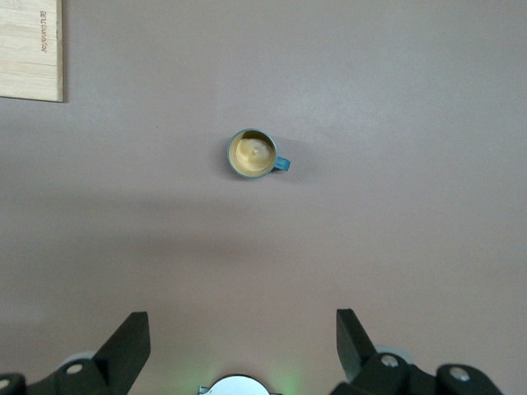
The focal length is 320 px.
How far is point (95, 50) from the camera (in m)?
0.596
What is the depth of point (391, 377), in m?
0.097
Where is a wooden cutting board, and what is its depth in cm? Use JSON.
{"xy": [30, 22], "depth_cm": 57.4}
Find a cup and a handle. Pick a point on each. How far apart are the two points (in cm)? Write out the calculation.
Cup: at (253, 156), depth ≈ 61.9 cm
Handle: at (282, 164), depth ≈ 58.3 cm
Offset in the image plane ≈ 5.8 cm
Depth offset = 61.9 - 58.3 = 3.6 cm
Total distance = √(offset in the image plane² + depth offset²) = √(5.8² + 3.6²) = 6.8 cm
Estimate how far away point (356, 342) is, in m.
0.119
